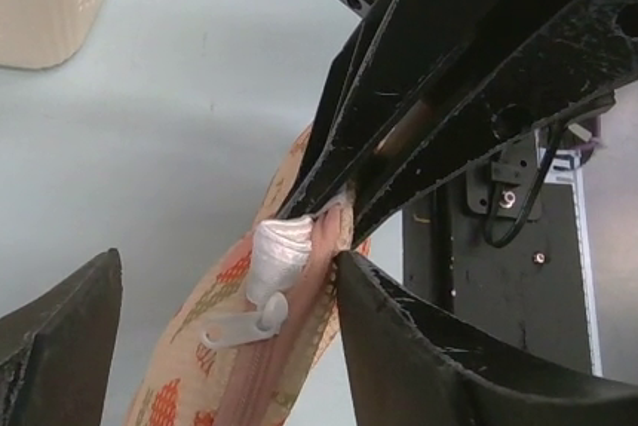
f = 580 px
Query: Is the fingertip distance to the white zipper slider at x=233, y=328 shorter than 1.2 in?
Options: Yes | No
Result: Yes
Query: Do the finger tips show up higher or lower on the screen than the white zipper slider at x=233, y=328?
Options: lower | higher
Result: higher
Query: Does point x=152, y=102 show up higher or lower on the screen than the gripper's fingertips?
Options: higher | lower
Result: higher
